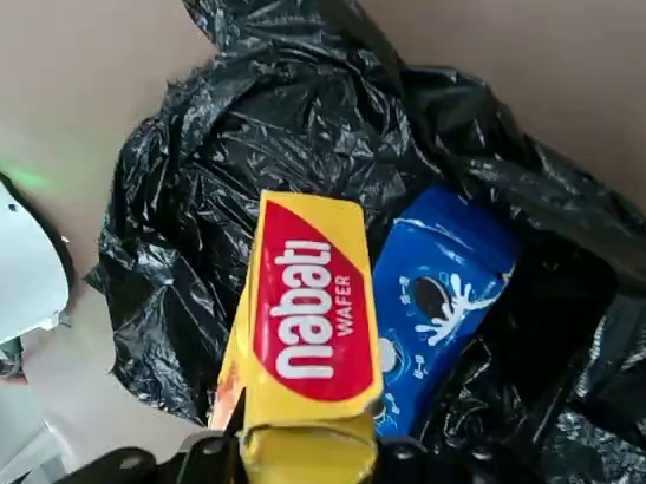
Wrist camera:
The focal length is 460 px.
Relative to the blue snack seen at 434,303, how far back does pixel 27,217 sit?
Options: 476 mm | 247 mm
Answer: 247 mm
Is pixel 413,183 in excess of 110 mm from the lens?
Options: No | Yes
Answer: Yes
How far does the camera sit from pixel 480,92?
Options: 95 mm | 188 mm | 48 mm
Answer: 188 mm
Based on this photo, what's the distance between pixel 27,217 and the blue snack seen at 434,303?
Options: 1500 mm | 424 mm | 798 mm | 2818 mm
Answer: 424 mm
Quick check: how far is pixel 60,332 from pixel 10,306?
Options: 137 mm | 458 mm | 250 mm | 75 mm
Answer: 137 mm
